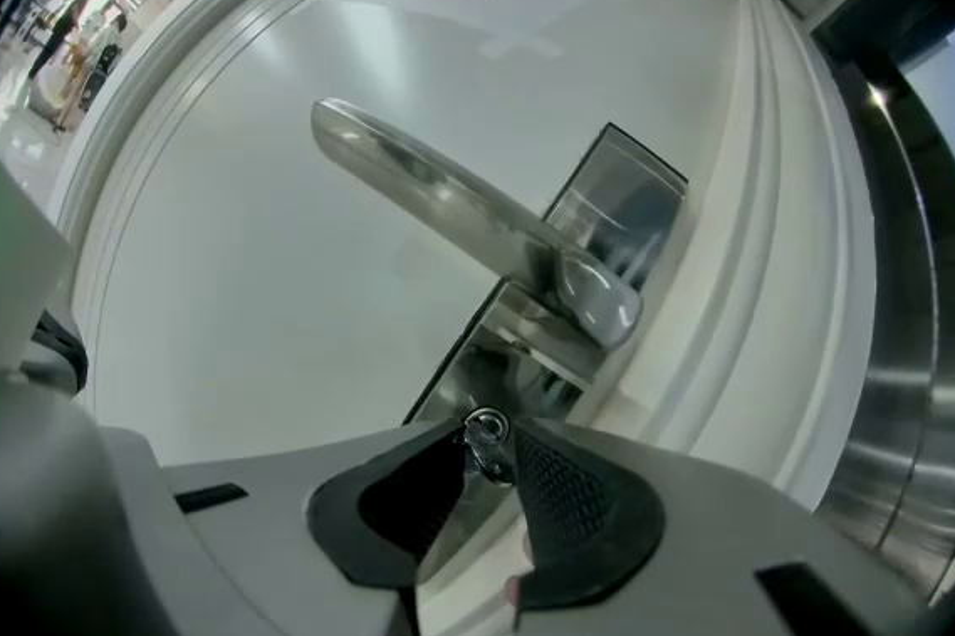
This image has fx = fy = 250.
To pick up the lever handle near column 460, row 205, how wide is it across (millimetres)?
21
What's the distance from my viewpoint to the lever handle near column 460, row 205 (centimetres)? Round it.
7
